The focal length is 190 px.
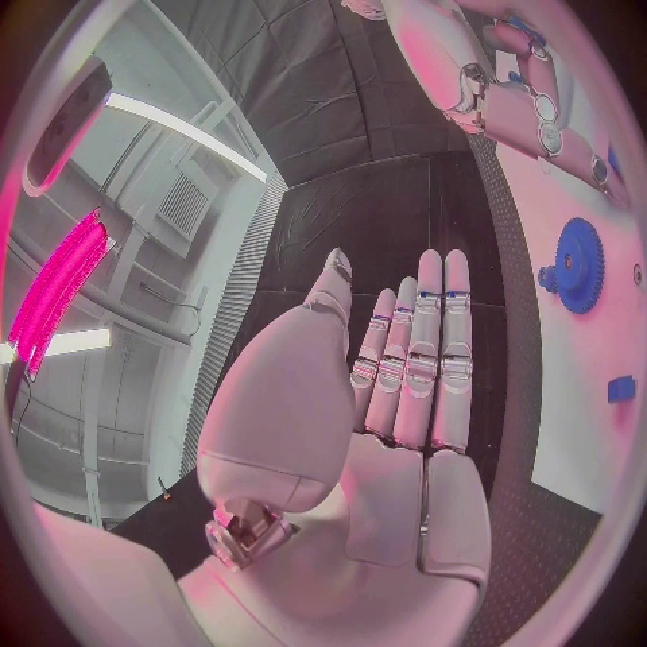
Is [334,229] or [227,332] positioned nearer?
[334,229]

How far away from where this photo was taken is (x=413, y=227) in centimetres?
72.7

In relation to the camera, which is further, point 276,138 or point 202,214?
point 202,214

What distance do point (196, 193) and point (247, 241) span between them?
3.328 ft

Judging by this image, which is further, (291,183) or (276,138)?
(291,183)

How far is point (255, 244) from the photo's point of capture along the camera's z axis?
134.5cm

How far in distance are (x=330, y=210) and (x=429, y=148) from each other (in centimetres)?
68.7

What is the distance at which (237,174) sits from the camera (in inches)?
79.20

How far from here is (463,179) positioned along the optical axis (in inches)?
25.97

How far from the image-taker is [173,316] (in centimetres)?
169.3

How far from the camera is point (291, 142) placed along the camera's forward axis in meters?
0.958

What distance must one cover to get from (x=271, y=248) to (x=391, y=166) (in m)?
0.874

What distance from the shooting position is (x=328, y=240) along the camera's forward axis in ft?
3.079

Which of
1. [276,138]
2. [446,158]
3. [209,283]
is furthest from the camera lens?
[209,283]

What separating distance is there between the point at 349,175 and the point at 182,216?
176.0cm

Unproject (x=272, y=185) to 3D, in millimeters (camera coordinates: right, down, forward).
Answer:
(-509, -1069, 1505)

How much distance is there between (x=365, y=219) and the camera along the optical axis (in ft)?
2.820

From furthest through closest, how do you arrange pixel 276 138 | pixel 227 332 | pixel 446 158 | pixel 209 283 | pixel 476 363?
pixel 209 283, pixel 227 332, pixel 276 138, pixel 446 158, pixel 476 363

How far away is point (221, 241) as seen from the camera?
5.380 ft

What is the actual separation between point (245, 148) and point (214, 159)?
0.459m

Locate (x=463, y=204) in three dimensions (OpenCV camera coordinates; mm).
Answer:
(633, -451, 637)

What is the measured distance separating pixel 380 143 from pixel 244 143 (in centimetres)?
209.2

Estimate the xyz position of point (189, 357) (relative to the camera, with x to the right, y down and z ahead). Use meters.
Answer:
(-1.240, 0.234, 1.375)
